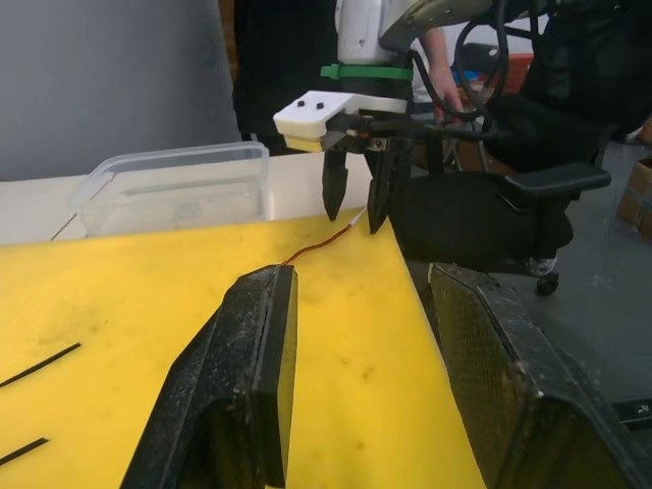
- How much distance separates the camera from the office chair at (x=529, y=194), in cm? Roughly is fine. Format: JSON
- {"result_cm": 84}
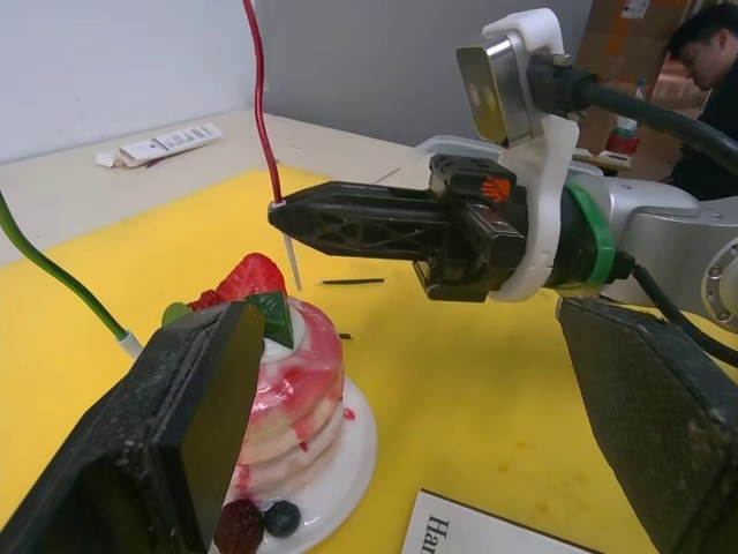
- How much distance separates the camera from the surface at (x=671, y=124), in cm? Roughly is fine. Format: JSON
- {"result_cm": 12}
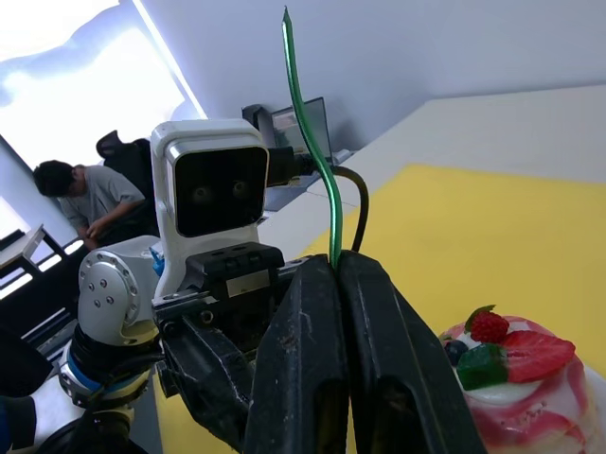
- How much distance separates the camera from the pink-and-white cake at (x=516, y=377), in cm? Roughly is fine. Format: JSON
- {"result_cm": 18}
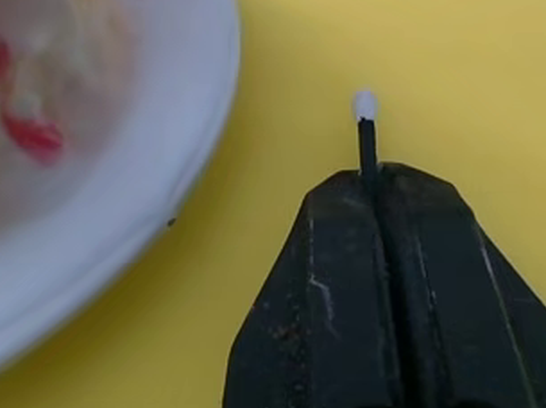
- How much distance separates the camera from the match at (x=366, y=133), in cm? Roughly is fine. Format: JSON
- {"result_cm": 11}
